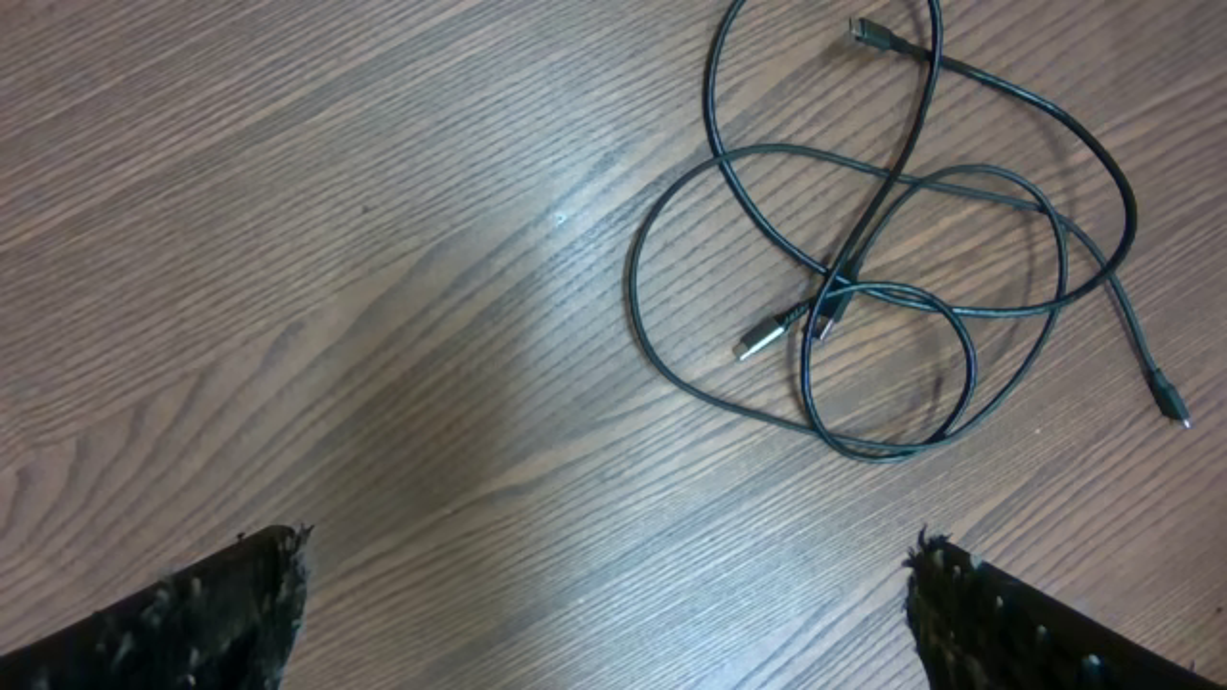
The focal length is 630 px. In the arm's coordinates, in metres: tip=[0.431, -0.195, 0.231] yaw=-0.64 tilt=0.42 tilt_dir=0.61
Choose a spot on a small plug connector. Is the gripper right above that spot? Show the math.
Small plug connector: at (1170, 401)
Going straight down, the gripper lands at: (550, 384)
Offset right in the picture ≈ 0.368 m
Offset up in the picture ≈ -0.012 m
Picture right, in the arm's axes = (cos(yaw), sin(yaw)) = (cos(-0.64), sin(-0.64)) = (0.802, -0.597)
Picture up, in the arm's axes = (-sin(yaw), cos(yaw)) = (0.597, 0.802)
Move = offset right * picture right + offset up * picture up = 0.368 * (0.802, -0.597) + (-0.012) * (0.597, 0.802) = (0.288, -0.229) m
Goal = tip + move = (0.431, -0.195) + (0.288, -0.229) = (0.719, -0.424) m
Length of the move = sqrt(0.288^2 + (-0.229)^2) = 0.368 m
Lined up (within 0.02 m)? 0.368 >= 0.02, so no
